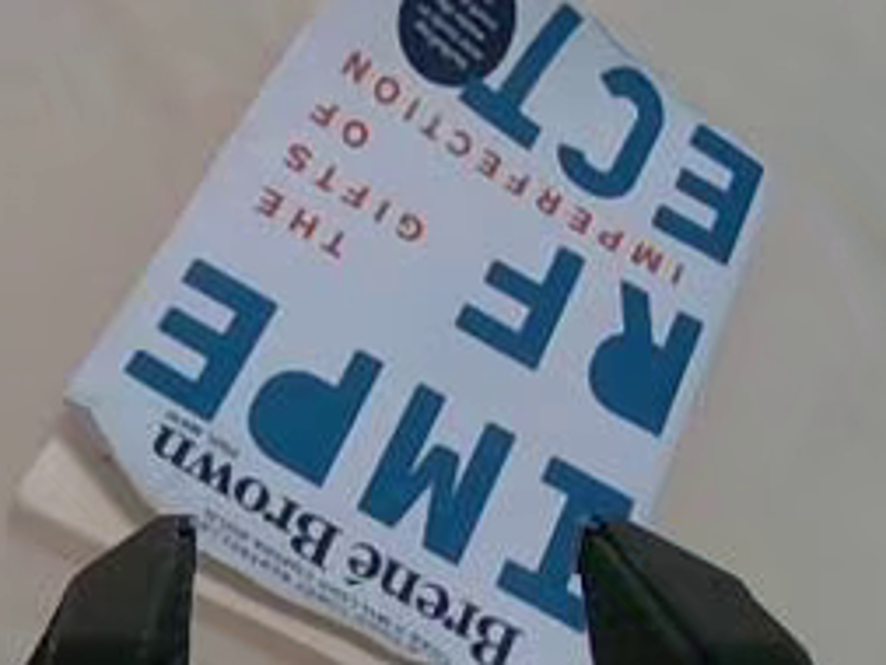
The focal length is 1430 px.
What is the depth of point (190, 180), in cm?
39.8
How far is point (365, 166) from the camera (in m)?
0.380
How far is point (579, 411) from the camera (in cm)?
36.6
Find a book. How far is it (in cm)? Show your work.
Location: (432, 320)
Edges: (221, 154), (672, 451)
Span in pixels = √((672 − 221)² + (451 − 154)²) = 540 px
True span ≈ 13.9 cm
Depth = focal length × true span / span in pixels = 1430 × 13.9 / 540 = 36.8 cm
